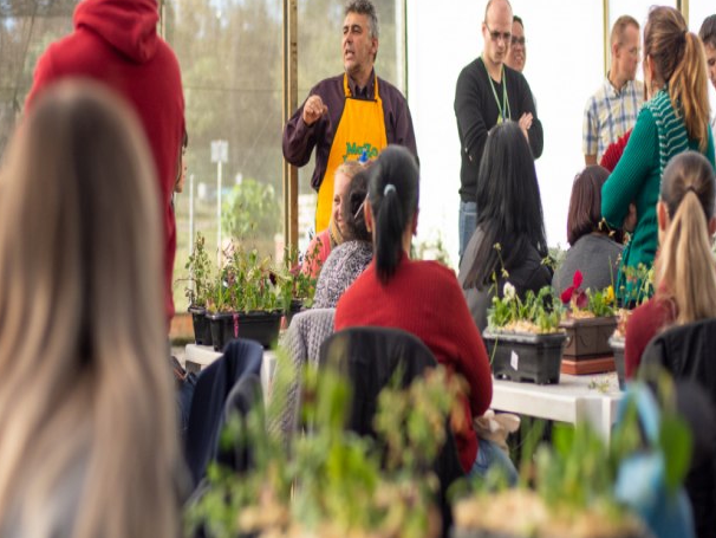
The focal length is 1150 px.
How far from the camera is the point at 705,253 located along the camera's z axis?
2.77 meters

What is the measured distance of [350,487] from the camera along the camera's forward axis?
3.90 feet

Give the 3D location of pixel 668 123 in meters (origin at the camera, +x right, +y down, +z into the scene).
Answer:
(1.07, -0.50, 3.96)

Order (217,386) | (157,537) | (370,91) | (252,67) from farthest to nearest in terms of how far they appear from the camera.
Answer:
1. (252,67)
2. (370,91)
3. (217,386)
4. (157,537)

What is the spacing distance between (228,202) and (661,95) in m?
3.81

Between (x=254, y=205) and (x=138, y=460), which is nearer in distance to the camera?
(x=138, y=460)

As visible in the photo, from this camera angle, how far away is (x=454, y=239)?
316 inches

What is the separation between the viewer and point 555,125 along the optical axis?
8.43 metres

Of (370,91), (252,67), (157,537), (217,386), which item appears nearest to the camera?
(157,537)

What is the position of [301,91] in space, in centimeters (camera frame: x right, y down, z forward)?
(-36, -115, 742)

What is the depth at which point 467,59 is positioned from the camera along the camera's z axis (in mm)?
8107

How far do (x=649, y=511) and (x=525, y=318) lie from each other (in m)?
2.36

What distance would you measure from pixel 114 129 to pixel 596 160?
579 centimetres

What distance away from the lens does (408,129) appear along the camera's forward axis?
569cm

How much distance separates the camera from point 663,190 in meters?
3.06

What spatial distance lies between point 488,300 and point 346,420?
1.38 meters

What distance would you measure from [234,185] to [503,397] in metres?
4.28

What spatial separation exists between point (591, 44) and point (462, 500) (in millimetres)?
7711

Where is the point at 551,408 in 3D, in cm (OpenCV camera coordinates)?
(53, 38, 312)

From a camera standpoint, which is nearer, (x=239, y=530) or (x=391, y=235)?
(x=239, y=530)

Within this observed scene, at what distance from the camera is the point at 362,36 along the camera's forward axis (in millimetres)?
5540

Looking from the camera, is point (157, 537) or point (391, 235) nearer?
point (157, 537)

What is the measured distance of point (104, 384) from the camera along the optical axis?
3.85 ft
